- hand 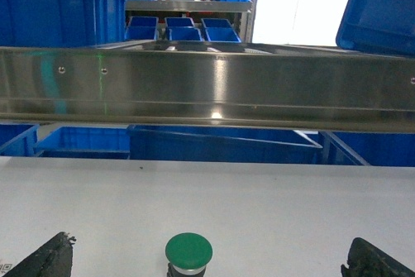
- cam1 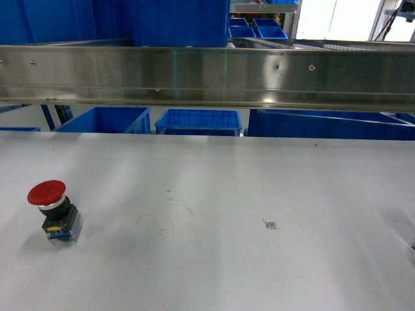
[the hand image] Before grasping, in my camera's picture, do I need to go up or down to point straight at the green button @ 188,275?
down

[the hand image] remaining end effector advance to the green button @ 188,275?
10.5 centimetres

